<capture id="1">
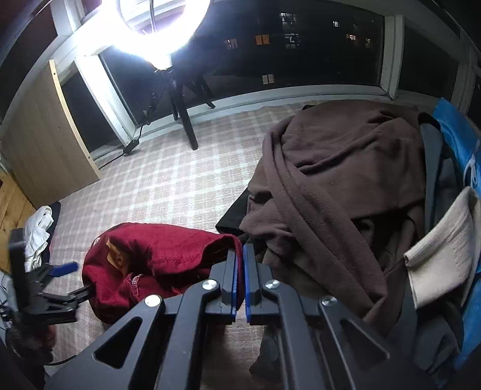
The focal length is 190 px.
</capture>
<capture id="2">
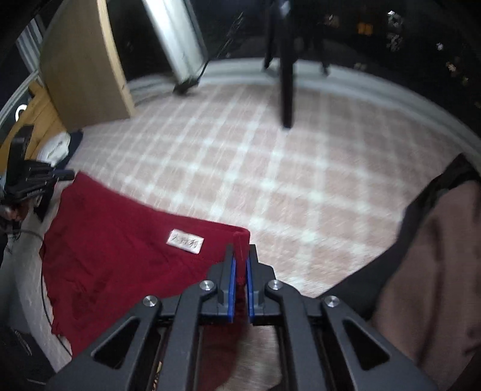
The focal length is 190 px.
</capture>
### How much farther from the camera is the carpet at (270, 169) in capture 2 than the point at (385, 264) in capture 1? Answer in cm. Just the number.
6.9

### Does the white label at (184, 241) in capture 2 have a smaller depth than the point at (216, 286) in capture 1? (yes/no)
No.

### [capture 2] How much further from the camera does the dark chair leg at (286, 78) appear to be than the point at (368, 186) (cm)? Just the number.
2.6

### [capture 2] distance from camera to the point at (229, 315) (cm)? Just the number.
6.1

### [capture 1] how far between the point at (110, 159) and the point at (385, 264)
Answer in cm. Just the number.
66.9

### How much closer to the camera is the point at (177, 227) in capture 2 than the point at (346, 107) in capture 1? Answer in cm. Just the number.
5.2

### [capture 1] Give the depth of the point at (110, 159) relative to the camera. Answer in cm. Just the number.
46.5

